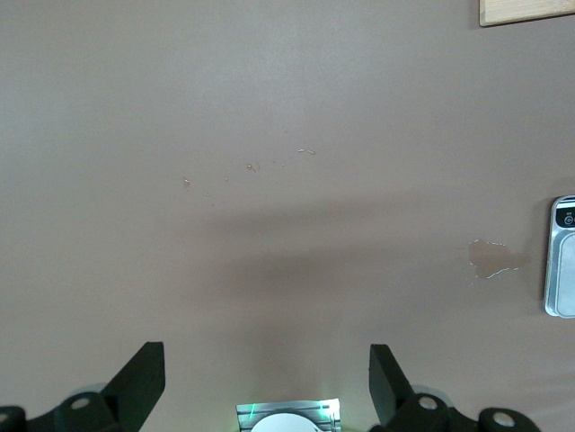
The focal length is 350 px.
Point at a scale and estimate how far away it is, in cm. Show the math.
Pixel: (561, 261)
Opposite edges: (559, 198), (559, 317)
Apparent size = 317 − 198 = 119 px
True size ≈ 19.6 cm
Depth = focal length × true size ÷ apparent size = 350 × 19.6 ÷ 119 = 57.6 cm
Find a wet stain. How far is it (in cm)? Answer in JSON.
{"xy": [492, 257], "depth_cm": 56.9}
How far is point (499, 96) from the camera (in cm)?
50.5
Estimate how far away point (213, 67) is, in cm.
50.3
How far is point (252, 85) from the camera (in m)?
0.508
